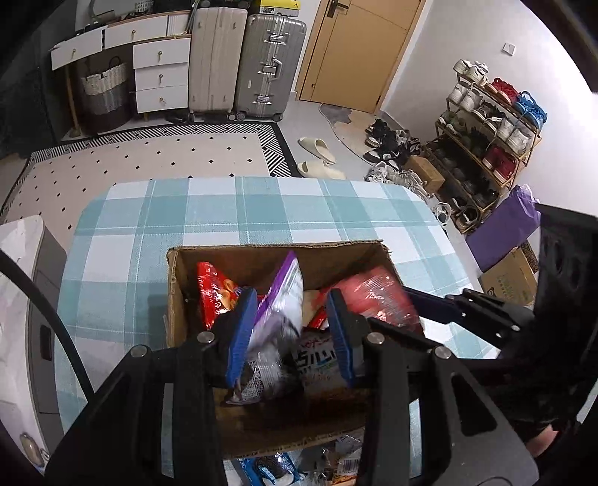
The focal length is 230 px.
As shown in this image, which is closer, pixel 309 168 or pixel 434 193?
pixel 309 168

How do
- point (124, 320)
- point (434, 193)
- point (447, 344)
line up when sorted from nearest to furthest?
point (124, 320) → point (447, 344) → point (434, 193)

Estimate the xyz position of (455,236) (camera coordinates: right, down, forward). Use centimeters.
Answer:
(133.8, 0.6, 155.4)

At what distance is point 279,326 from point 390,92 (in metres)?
3.51

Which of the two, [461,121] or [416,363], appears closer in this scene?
[416,363]

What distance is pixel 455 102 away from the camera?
1.34 m

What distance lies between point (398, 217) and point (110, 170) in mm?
1506

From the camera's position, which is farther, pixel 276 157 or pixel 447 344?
pixel 276 157

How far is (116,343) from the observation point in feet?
0.67

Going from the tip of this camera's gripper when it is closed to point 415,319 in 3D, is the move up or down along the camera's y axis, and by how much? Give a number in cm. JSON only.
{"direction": "down", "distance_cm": 4.7}

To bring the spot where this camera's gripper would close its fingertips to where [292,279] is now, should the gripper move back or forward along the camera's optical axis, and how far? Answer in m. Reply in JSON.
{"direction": "forward", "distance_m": 0.069}

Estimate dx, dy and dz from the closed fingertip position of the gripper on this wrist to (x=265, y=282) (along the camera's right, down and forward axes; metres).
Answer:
(-0.032, 0.018, 0.127)

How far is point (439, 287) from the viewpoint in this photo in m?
0.40

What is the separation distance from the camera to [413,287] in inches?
15.03

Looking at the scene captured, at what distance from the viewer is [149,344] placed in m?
0.22

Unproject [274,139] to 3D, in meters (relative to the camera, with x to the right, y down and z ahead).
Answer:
(-0.134, -0.695, 1.545)

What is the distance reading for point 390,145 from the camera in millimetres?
1973

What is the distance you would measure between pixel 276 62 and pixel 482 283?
223.8cm

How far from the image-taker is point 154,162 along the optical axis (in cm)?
114.3

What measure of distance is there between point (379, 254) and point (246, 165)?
1.19 meters

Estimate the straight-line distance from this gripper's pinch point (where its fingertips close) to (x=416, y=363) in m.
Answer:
0.08

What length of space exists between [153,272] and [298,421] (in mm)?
269

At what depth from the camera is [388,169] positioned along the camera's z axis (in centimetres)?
170.8

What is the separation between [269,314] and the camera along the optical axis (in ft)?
0.59

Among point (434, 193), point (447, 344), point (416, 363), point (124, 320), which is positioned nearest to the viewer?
point (416, 363)

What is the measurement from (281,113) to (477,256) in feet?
6.63

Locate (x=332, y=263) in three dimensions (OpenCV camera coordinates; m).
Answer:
(0.045, 0.032, 0.264)
